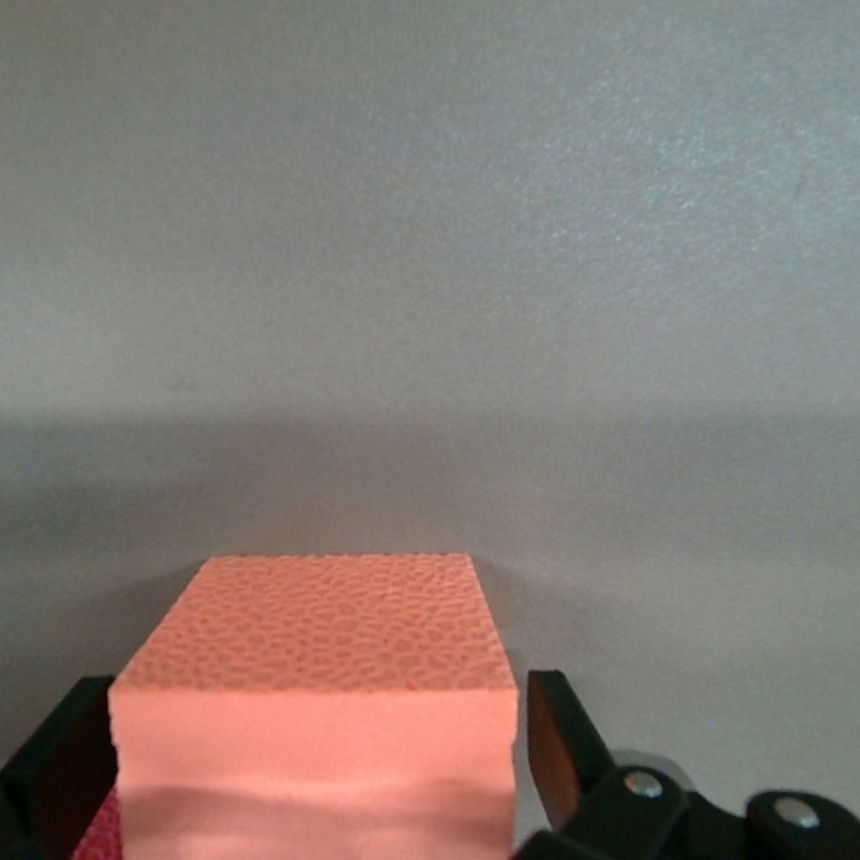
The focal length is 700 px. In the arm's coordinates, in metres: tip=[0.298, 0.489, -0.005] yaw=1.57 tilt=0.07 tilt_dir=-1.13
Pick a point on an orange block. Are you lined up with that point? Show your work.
Orange block: pixel (316, 715)
Spot straight below the gripper: (324, 685)
Gap right in the image ≈ 0.006 m
Gap up in the image ≈ 0.028 m, after correcting for the viewing angle (in raw pixels, the point is below the landing spot)
Image right, in the arm's axes = (cos(yaw), sin(yaw)) = (cos(1.57), sin(1.57)) = (0.001, 1.000)
Image up, in the arm's axes = (-sin(yaw), cos(yaw)) = (-1.000, 0.001)
Move = gap right × image right + gap up × image up = 0.006 × (0.001, 1.000) + 0.028 × (-1.000, 0.001) = (-0.028, 0.006) m
Target = tip + move = (0.298, 0.489) + (-0.028, 0.006) = (0.270, 0.495) m
Distance to move = √((-0.028)² + 0.006²) = 0.029 m
Lined up (within 0.02 m)? 0.029 ≥ 0.02, so no
